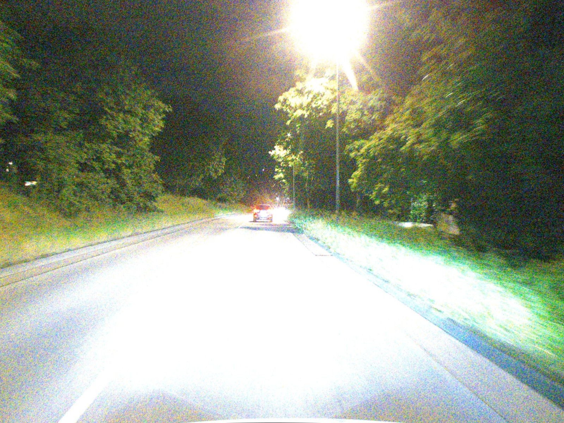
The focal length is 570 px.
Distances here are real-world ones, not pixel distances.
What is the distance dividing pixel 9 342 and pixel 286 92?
22801 millimetres

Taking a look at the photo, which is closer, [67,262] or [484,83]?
[484,83]

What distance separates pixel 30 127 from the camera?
21945mm

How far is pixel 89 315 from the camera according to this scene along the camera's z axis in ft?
25.2

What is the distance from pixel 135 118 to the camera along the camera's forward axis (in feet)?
79.1

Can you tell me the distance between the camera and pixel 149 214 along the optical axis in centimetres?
2845

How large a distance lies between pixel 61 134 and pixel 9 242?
11.9 meters

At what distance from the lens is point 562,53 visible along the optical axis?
719 cm

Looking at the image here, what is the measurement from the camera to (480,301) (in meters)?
6.87

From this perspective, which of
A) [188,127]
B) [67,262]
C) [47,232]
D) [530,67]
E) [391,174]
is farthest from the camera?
[188,127]

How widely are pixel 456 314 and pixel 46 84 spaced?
1932cm

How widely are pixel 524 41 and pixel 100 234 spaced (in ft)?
50.3

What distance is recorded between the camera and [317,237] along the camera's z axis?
78.9 ft

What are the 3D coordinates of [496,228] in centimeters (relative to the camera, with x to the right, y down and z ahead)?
(532, 41, 1425)

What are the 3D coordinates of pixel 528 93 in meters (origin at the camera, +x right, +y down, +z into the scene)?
(3.43, -1.56, 7.99)

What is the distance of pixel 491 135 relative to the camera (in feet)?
28.2

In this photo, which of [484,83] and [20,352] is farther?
[484,83]

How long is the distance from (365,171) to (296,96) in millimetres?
15367

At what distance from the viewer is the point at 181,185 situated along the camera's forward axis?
2239 inches

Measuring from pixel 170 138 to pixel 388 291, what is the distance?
1765 inches

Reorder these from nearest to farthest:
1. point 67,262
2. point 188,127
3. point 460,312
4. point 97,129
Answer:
point 460,312 → point 67,262 → point 97,129 → point 188,127

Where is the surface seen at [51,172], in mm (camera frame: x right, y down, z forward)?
(-8753, -1399, 21481)
